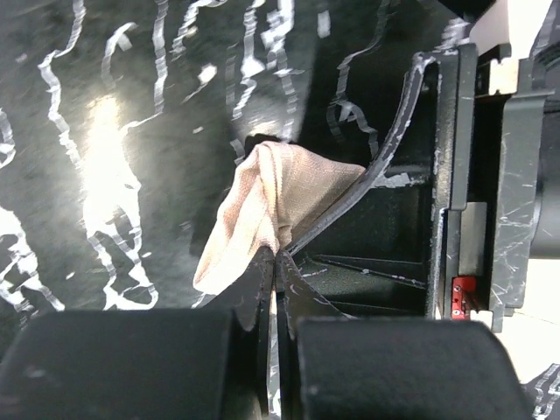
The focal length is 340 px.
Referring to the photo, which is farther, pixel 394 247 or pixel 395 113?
pixel 395 113

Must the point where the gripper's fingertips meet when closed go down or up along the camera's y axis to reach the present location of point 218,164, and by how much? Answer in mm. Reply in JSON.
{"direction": "up", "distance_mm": 44}

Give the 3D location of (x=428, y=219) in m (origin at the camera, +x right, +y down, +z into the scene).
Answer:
(0.053, 0.002, 0.121)

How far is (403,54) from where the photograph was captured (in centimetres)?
17.2

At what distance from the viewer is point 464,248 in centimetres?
11.9

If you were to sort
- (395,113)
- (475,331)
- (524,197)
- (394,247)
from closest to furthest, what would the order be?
1. (475,331)
2. (524,197)
3. (394,247)
4. (395,113)

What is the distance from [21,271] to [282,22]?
176 millimetres

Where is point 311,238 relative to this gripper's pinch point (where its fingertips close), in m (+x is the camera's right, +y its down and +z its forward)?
(0.015, -0.009, -0.007)

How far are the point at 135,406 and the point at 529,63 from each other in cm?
12.0

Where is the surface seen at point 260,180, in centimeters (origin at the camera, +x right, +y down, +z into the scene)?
(-1.0, -1.5, 15.5)

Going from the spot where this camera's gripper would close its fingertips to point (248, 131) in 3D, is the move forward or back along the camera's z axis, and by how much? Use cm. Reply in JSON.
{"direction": "forward", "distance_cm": 2.0}

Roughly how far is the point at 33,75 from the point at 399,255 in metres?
0.169

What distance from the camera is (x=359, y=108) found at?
176 millimetres

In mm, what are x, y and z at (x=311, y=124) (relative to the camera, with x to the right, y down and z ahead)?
(16, -45, 174)

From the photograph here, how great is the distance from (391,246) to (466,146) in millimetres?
46

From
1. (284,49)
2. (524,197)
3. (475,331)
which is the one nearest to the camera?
(475,331)

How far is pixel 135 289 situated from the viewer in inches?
7.25

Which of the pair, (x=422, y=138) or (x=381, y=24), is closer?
(x=422, y=138)

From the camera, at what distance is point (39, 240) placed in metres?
0.166

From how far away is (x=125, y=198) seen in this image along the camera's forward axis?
16.7cm

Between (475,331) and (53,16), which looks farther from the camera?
(53,16)

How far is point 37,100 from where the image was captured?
14.6 centimetres

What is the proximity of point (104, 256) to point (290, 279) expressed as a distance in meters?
0.115

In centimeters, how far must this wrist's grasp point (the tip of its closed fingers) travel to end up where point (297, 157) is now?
4.6

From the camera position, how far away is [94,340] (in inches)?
1.25

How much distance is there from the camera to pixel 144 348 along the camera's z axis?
3.4 centimetres

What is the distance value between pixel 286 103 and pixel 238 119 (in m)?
0.025
